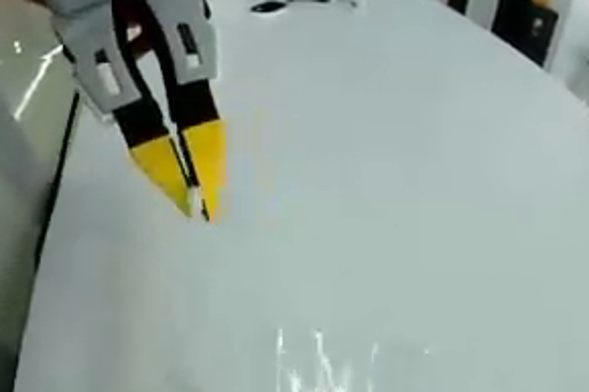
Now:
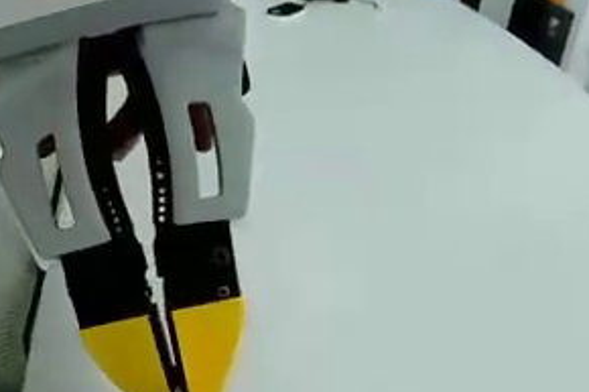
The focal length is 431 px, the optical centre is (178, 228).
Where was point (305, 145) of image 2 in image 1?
[285, 130]
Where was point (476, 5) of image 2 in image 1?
[462, 8]
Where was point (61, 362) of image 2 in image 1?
[59, 314]
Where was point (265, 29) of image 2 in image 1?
[248, 24]
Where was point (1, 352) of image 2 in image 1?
[1, 310]
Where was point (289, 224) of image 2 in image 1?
[268, 197]
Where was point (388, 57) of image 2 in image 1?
[369, 54]
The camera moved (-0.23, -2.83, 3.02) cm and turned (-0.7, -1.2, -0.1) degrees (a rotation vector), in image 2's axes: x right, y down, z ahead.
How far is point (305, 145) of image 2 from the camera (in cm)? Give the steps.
Match in image 1: (285, 130)
Lens distortion: too large to triangulate
Depth ≈ 42.2 cm
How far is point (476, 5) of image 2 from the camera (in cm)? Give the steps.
Match in image 1: (462, 8)
Lens distortion: too large to triangulate
Depth ≈ 224.8 cm
